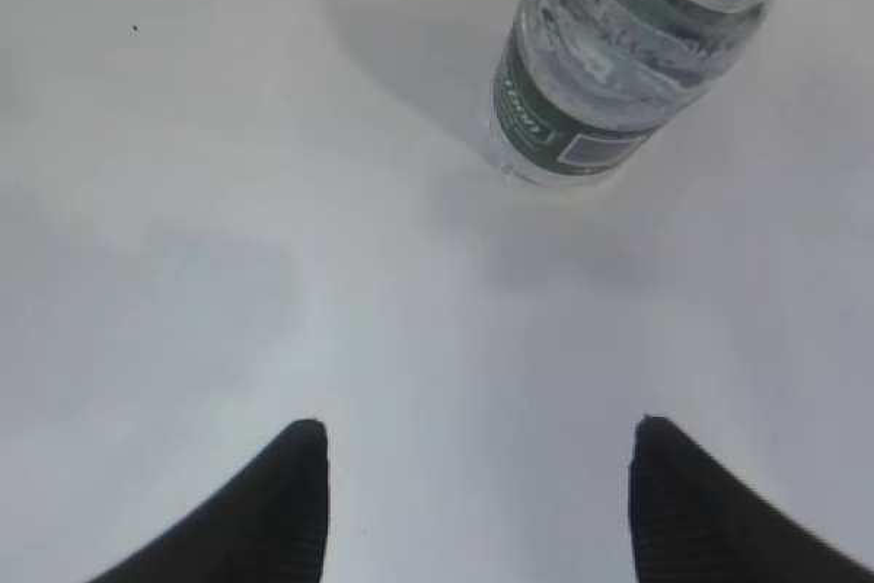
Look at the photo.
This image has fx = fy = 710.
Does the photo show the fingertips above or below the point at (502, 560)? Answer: above
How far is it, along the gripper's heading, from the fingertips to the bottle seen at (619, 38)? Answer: approx. 2.8 in
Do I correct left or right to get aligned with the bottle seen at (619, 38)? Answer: right
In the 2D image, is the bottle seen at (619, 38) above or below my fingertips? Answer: above
